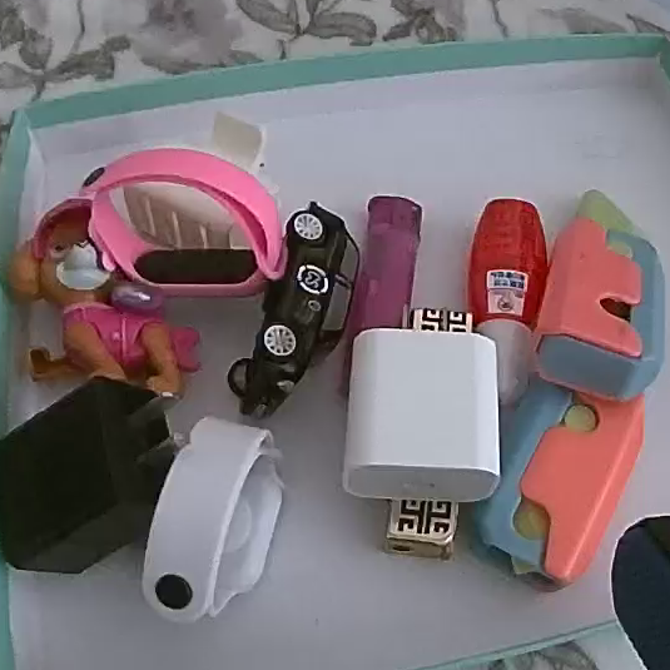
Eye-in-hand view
(1) To swap the places of the white charger cube near (x=423, y=391) and the black toy car, which way in the image must the white charger cube near (x=423, y=391) move, left or right?
Solution: left
(2) If the black toy car got shoved away from the white charger cube near (x=423, y=391), would it move to the right from the camera's view?
Solution: no
